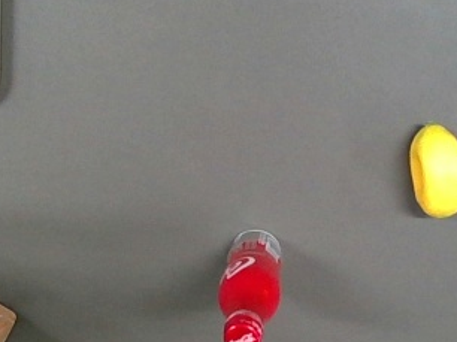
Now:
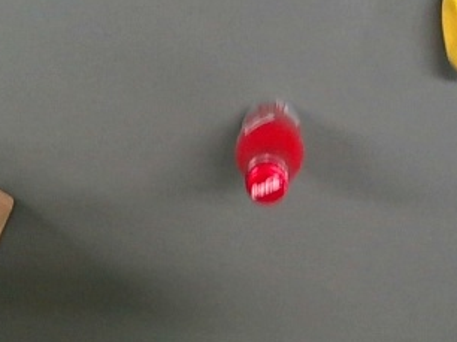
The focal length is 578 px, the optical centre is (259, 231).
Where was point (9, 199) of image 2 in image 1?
[12, 315]
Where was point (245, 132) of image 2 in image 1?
[227, 274]
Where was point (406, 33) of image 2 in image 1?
[378, 176]
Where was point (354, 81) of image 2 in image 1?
[331, 216]
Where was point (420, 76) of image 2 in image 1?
[391, 213]
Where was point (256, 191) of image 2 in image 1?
out of view
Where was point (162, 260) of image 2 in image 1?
out of view
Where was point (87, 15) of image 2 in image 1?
[89, 156]
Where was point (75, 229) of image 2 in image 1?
out of view
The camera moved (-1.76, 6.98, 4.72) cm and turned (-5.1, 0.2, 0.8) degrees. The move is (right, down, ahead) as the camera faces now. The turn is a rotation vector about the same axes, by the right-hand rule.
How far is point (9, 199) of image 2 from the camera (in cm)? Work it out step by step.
Same point in image 1: (12, 315)
Lens distortion: small
Without the rotation = (12, 315) rotated by (5.1, -0.2, -0.8) degrees = (13, 267)
Disparity in y = 267 − 199 = 68 px
Pixels from centre = 267 − 231 = 36 px
Depth = (focal length × move down − pixels from centre × move ahead) / disparity = (578 × 6.98 − 36 × 4.72) / 68 = (4034.44 − 169.92) / 68 = 3864.52 / 68 = 56.8 cm
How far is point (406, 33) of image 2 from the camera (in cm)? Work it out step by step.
Same point in image 1: (378, 176)
Lens distortion: small
Without the rotation = (378, 176) rotated by (5.1, -0.2, -0.8) degrees = (376, 122)
Disparity in y = 122 − 33 = 89 px
Pixels from centre = 122 − 231 = -109 px
Depth = (focal length × move down − pixels from centre × move ahead) / disparity = (578 × 6.98 − (-109) × 4.72) / 89 = (4034.44 − (-514.48)) / 89 = 4548.92 / 89 = 51.1 cm
